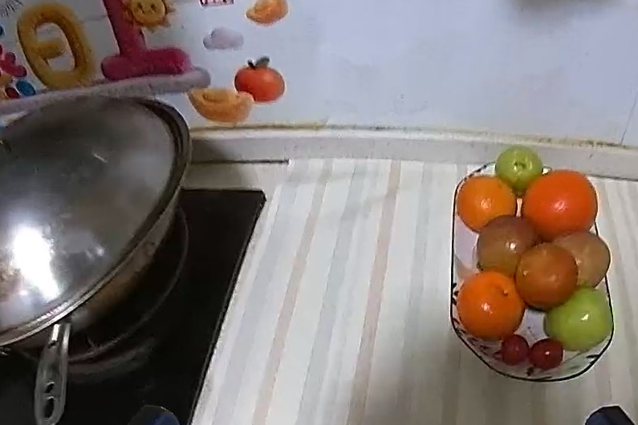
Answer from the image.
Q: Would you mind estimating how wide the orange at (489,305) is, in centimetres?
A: 6cm
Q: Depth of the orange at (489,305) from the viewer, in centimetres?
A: 41cm or so.
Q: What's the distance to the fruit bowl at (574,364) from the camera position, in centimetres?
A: I'd say 41cm.
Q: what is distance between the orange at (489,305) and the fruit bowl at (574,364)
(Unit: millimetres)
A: I get 97mm.
